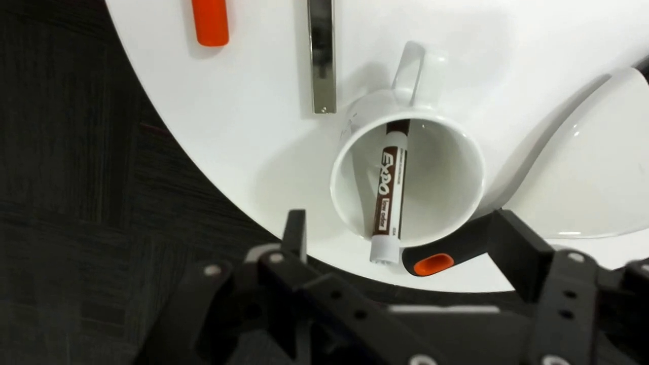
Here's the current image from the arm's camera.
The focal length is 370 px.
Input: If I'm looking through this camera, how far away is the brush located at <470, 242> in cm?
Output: approximately 33.0 cm
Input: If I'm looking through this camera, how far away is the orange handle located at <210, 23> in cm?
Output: approximately 24.2 cm
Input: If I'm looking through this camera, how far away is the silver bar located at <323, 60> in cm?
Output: approximately 25.6 cm
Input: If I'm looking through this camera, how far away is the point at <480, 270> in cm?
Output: approximately 37.3 cm
